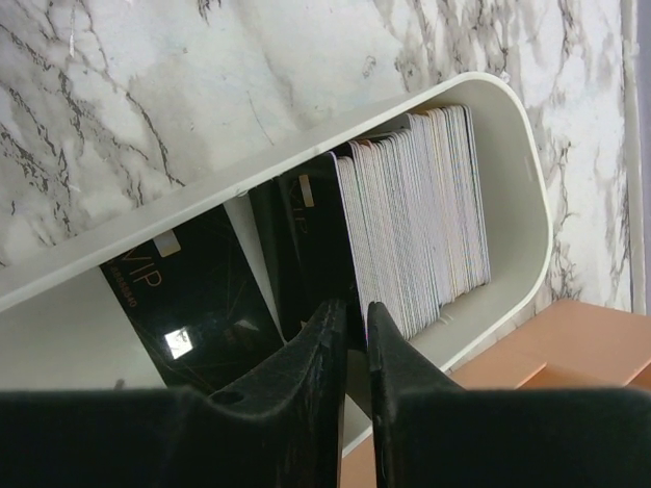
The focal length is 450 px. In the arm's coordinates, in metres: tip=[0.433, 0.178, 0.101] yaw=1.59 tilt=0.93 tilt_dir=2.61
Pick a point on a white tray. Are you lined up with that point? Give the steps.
White tray: pixel (28, 330)
Where the gripper would land if lowered straight down: (268, 277)
Gap right in the picture ≈ -0.092 m
Gap up in the picture ≈ -0.011 m
Picture right, in the arm's axes = (cos(yaw), sin(yaw)) = (cos(1.59), sin(1.59)) = (-0.019, 1.000)
Picture up, in the arm's axes = (-sin(yaw), cos(yaw)) = (-1.000, -0.019)
Move = gap right * picture right + gap up * picture up = -0.092 * (-0.019, 1.000) + (-0.011) * (-1.000, -0.019) = (0.013, -0.092) m
Goal = tip + move = (0.433, 0.178) + (0.013, -0.092) = (0.446, 0.086) m
Distance to move = sqrt(0.013^2 + (-0.092)^2) = 0.093 m
Lined up (within 0.02 m)? 0.093 >= 0.02, so no
